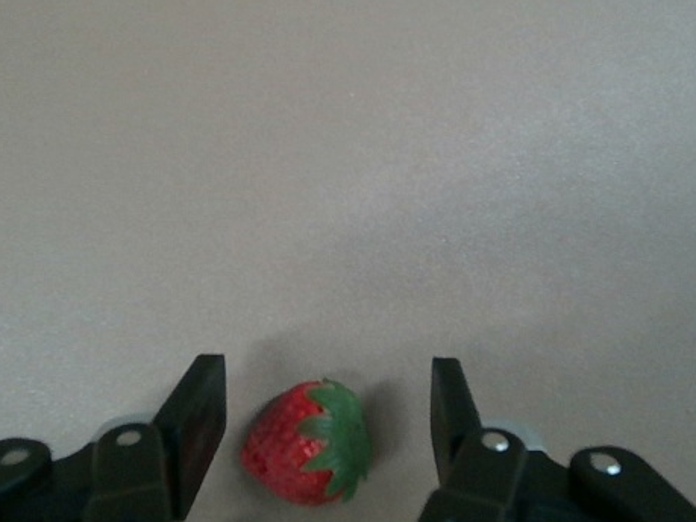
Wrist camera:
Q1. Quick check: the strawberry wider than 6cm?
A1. nope

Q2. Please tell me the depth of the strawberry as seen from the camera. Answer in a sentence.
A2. It's 14.6cm away.

